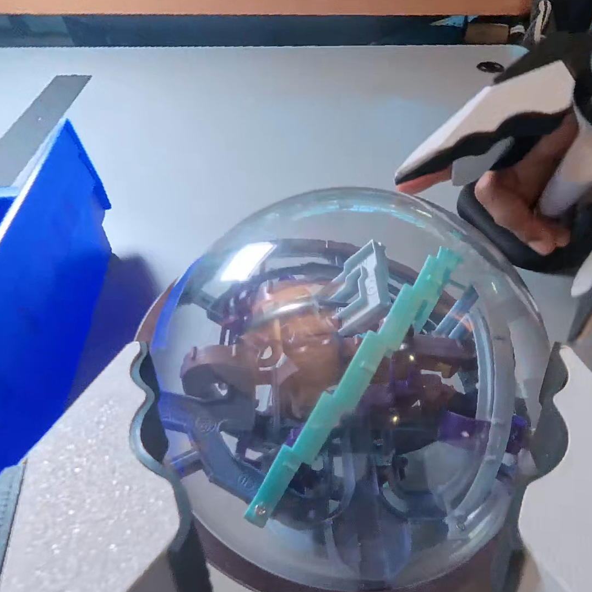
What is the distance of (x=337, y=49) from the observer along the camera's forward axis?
0.672m

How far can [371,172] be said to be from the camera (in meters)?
0.452

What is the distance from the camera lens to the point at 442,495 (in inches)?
4.59

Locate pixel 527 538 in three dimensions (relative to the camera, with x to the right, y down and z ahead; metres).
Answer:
(0.037, 0.038, 0.060)

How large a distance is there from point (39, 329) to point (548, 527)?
274 millimetres

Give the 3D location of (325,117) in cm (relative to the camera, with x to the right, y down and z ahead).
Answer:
(4.0, -19.2, 53.7)

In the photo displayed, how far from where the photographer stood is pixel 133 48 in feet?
2.347

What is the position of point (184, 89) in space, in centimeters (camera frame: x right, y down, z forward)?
(-12.6, -23.9, 61.1)

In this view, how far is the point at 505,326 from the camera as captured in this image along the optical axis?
0.426ft

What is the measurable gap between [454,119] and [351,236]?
118 millimetres

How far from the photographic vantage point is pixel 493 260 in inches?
5.51

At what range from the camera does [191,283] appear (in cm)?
14.8

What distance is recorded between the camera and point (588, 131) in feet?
0.776

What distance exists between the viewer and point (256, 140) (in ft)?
1.677
